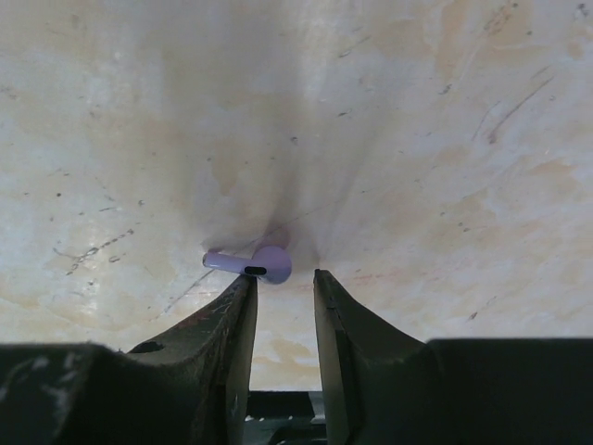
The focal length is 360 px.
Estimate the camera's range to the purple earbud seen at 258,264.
13.6 cm

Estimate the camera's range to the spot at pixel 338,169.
12.5 cm

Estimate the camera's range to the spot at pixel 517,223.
16.3 cm

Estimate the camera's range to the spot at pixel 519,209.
15.7 cm

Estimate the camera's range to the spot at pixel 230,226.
13.2 cm

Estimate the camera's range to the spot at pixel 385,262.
16.2 cm

